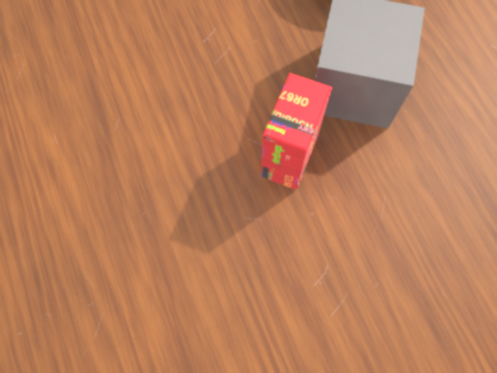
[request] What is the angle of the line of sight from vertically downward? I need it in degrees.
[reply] About 19 deg
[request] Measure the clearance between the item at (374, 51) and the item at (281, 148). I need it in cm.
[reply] About 1.3 cm
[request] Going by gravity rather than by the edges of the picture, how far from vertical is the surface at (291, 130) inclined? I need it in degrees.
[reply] About 90 deg
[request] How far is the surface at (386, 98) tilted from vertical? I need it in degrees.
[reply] About 0 deg
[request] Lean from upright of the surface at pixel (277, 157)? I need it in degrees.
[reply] About 0 deg
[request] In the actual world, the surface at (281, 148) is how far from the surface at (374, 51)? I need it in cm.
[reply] About 7.3 cm
